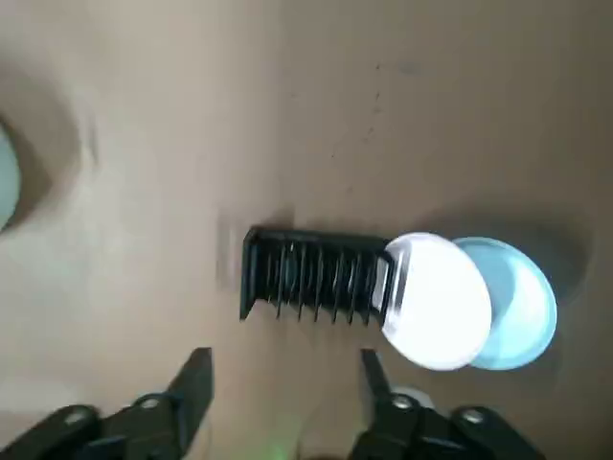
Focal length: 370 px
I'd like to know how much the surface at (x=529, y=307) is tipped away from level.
About 56°.
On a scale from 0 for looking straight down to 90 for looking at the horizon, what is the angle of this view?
About 15°.
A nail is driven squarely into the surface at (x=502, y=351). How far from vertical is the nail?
About 54°.
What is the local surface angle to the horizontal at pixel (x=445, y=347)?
About 79°.
